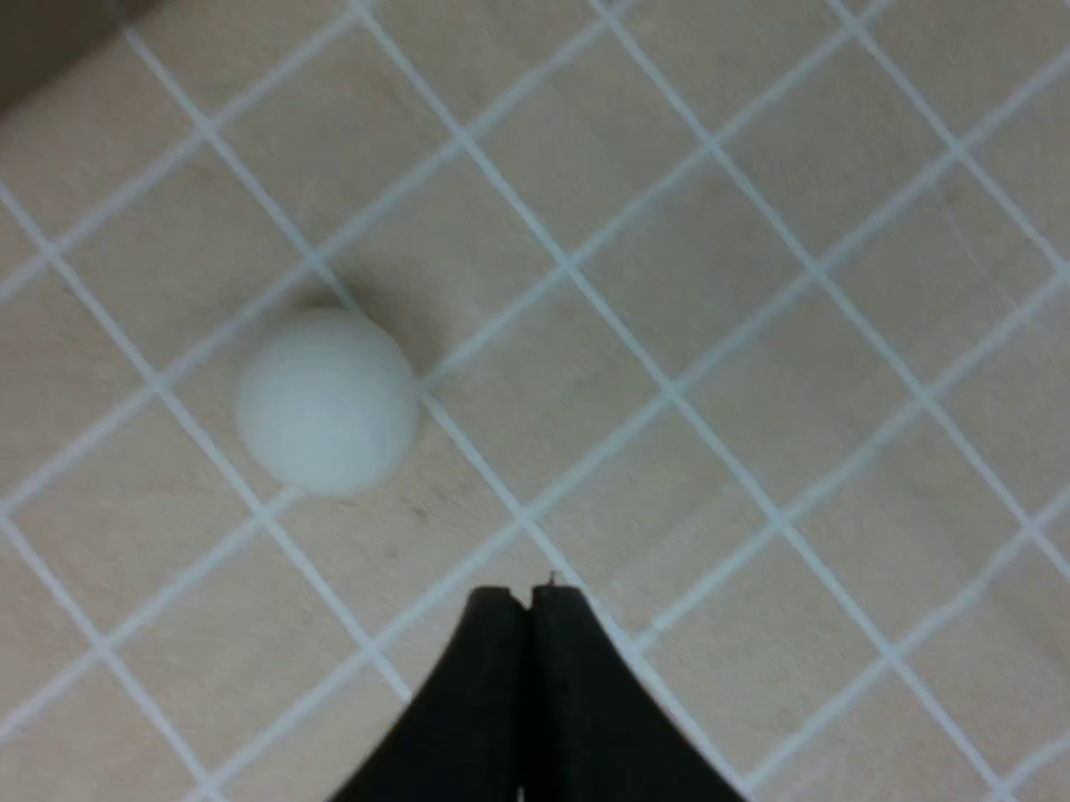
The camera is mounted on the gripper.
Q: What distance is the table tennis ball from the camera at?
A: About 0.203 m
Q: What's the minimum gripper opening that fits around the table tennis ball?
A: About 0.039 m
